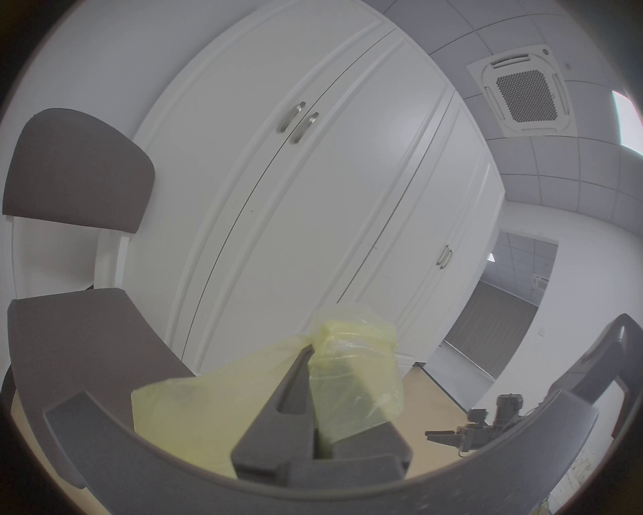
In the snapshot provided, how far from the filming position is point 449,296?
0.82 m

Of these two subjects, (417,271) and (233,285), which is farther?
(417,271)

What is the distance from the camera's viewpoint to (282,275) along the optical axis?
49.4 centimetres

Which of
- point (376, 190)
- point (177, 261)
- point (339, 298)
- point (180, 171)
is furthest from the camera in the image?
point (339, 298)

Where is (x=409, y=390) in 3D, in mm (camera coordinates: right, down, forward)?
(898, 1350, 1381)

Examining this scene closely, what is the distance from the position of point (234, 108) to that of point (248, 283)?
47.2 cm

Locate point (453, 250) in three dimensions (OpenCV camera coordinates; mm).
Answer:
(640, -35, 715)

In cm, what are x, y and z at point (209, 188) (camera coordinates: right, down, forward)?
(-27.7, -17.2, 37.0)

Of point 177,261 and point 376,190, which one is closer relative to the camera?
point 177,261

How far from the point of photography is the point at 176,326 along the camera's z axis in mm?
433

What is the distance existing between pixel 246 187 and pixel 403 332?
34.64 inches

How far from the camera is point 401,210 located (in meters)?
0.56

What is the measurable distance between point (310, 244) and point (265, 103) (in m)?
0.41

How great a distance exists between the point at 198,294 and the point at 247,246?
8.31 inches

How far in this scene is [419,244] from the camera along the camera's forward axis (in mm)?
626

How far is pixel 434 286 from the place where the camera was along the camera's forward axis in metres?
0.74

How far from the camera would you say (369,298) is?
0.62m

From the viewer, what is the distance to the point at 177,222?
14.37 inches

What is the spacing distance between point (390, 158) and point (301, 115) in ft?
0.99

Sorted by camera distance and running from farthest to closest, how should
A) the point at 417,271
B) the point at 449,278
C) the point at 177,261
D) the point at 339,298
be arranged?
the point at 449,278 → the point at 417,271 → the point at 339,298 → the point at 177,261

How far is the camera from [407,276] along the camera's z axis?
0.65 meters

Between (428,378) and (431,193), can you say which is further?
(428,378)

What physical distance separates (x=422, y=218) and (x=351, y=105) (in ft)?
1.51
